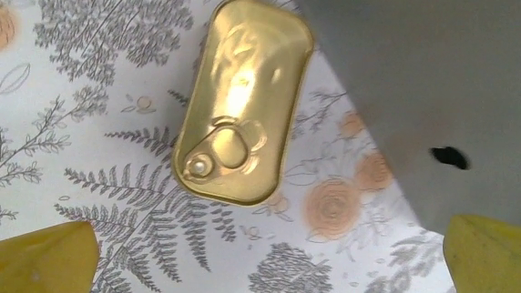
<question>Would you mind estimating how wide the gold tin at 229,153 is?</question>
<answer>The gold tin at 229,153: about 5.1cm.</answer>
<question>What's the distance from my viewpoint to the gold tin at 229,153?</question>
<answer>That's 17.2cm.</answer>
